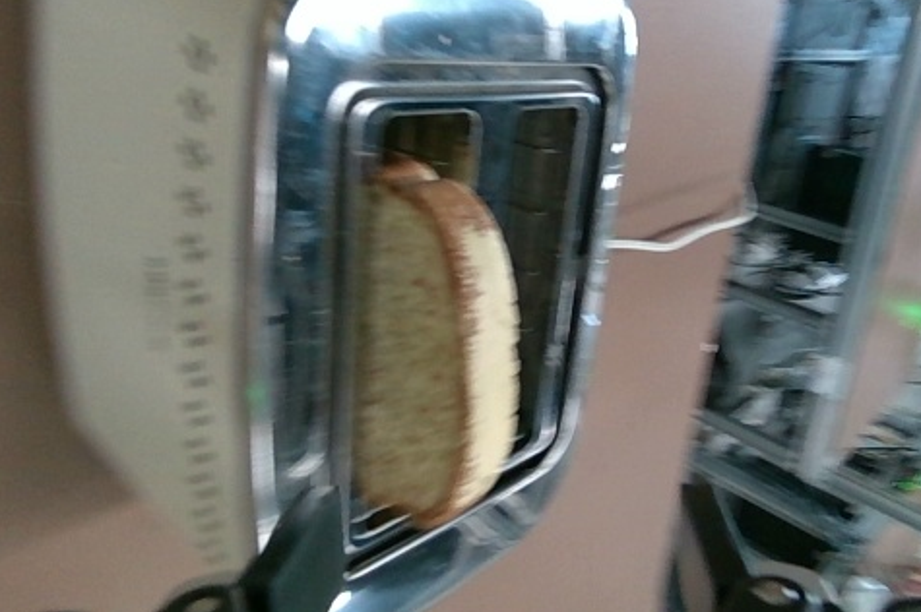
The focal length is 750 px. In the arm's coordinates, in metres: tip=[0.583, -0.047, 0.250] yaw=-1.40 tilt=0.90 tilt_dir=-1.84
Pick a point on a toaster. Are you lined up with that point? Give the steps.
Toaster: at (132, 217)
Going straight down, the gripper lands at: (320, 380)
Gap right in the picture ≈ -0.011 m
Gap up in the picture ≈ 0.031 m
Picture right, in the arm's axes = (cos(yaw), sin(yaw)) = (cos(-1.40), sin(-1.40)) = (0.170, -0.985)
Picture up, in the arm's axes = (-sin(yaw), cos(yaw)) = (0.985, 0.170)
Move = gap right × picture right + gap up × picture up = -0.011 × (0.170, -0.985) + 0.031 × (0.985, 0.170) = (0.029, 0.016) m
Goal = tip + move = (0.583, -0.047) + (0.029, 0.016) = (0.612, -0.031) m
Distance to move = √(0.029² + 0.016²) = 0.033 m
Lined up (within 0.02 m)? 0.033 ≥ 0.02, so no
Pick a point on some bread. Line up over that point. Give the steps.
Bread: at (439, 343)
Going straight down, the gripper lands at: (320, 380)
Gap right in the picture ≈ 0.019 m
Gap up in the picture ≈ 0.016 m
Picture right, in the arm's axes = (cos(yaw), sin(yaw)) = (cos(-1.40), sin(-1.40)) = (0.170, -0.985)
Picture up, in the arm's axes = (-sin(yaw), cos(yaw)) = (0.985, 0.170)
Move = gap right × picture right + gap up × picture up = 0.019 × (0.170, -0.985) + 0.016 × (0.985, 0.170) = (0.019, -0.016) m
Goal = tip + move = (0.583, -0.047) + (0.019, -0.016) = (0.602, -0.063) m
Distance to move = √(0.019² + (-0.016)²) = 0.025 m
Lined up before the move (within 0.02 m)? 0.025 ≥ 0.02, so no
